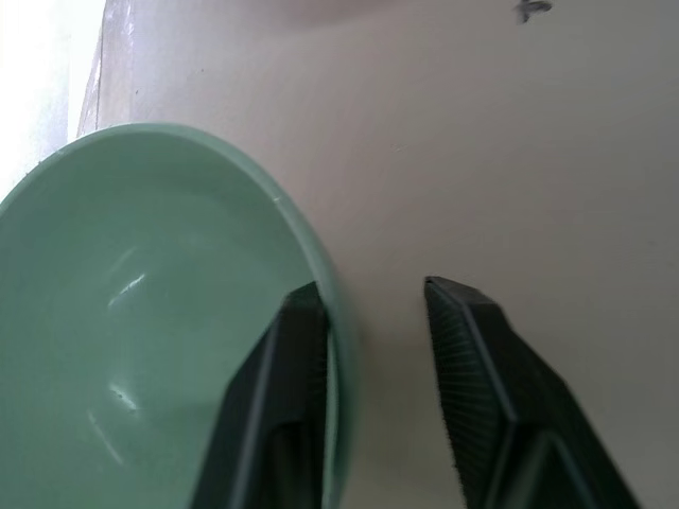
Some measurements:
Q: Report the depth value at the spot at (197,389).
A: 13.3 centimeters
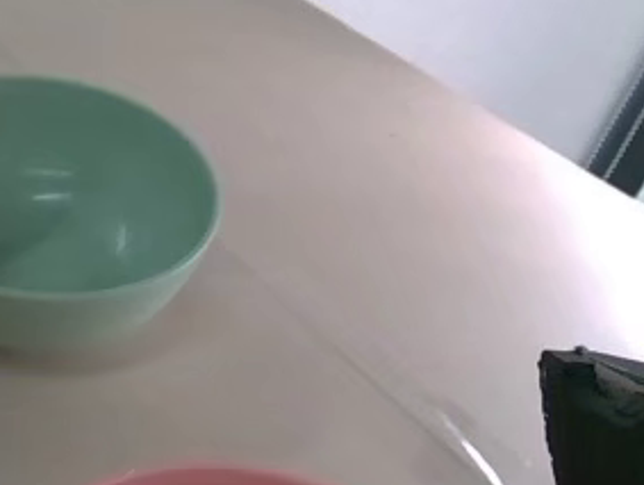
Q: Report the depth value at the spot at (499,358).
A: 44.8 centimeters
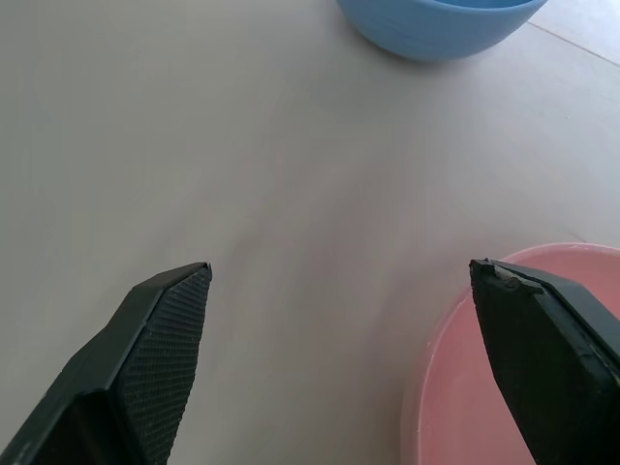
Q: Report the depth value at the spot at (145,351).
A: 6.4 centimeters
